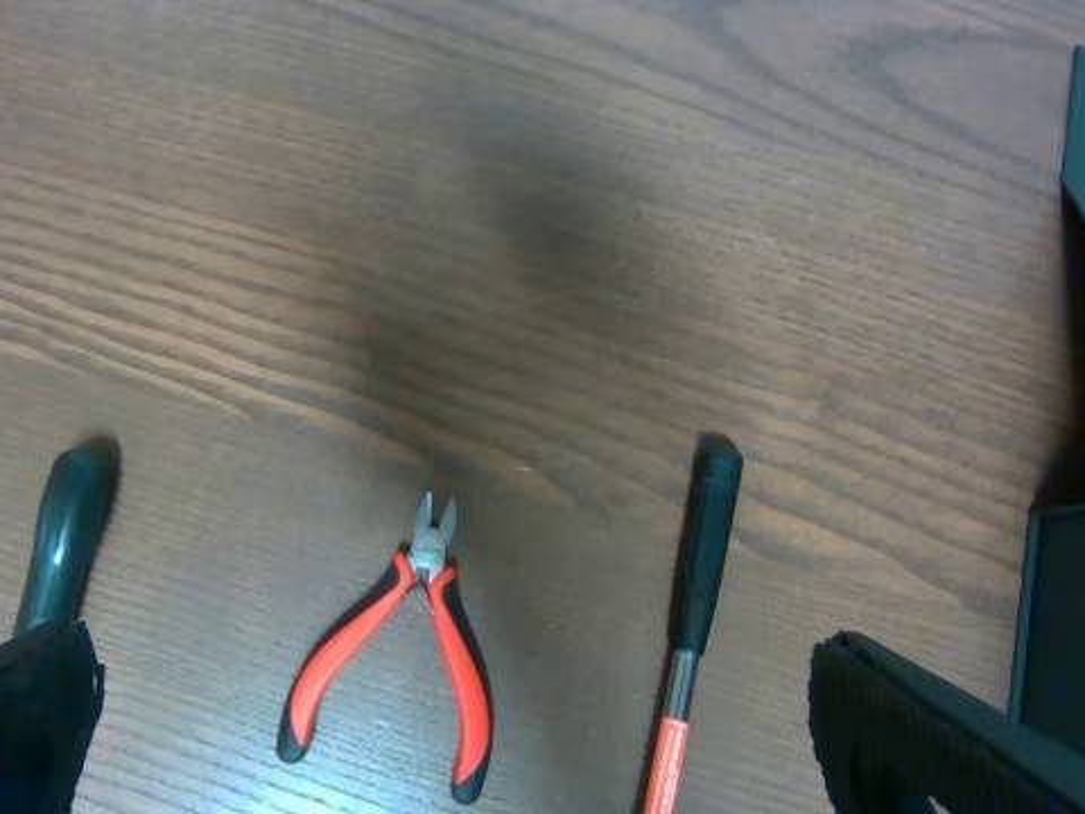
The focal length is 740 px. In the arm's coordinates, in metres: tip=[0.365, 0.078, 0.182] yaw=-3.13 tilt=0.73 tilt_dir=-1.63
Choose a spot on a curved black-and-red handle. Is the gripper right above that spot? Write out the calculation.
Curved black-and-red handle: pixel (353, 629)
Going straight down, the gripper lands at: (423, 632)
Error right in the image ≈ -0.026 m
Error up in the image ≈ 0.000 m
Image right, in the arm's axes = (cos(yaw), sin(yaw)) = (cos(-3.13), sin(-3.13)) = (-1.000, -0.012)
Image up, in the arm's axes = (-sin(yaw), cos(yaw)) = (0.012, -1.000)
Move = error right * image right + error up * image up = -0.026 * (-1.000, -0.012) + 0.000 * (0.012, -1.000) = (0.026, 0.000) m
Goal = tip + move = (0.365, 0.078) + (0.026, 0.000) = (0.391, 0.078) m
Distance to move = sqrt(0.026^2 + 0.000^2) = 0.026 m
Lined up (within 0.02 m)? 0.026 >= 0.02, so no
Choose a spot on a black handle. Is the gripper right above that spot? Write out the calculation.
Black handle: pixel (77, 498)
Going straight down, the gripper lands at: (423, 632)
Error right in the image ≈ -0.127 m
Error up in the image ≈ 0.045 m
Image right, in the arm's axes = (cos(yaw), sin(yaw)) = (cos(-3.13), sin(-3.13)) = (-1.000, -0.012)
Image up, in the arm's axes = (-sin(yaw), cos(yaw)) = (0.012, -1.000)
Move = error right * image right + error up * image up = -0.127 * (-1.000, -0.012) + 0.045 * (0.012, -1.000) = (0.128, -0.043) m
Goal = tip + move = (0.365, 0.078) + (0.128, -0.043) = (0.493, 0.035) m
Distance to move = sqrt(0.128^2 + (-0.043)^2) = 0.135 m
Lined up (within 0.02 m)? 0.135 >= 0.02, so no
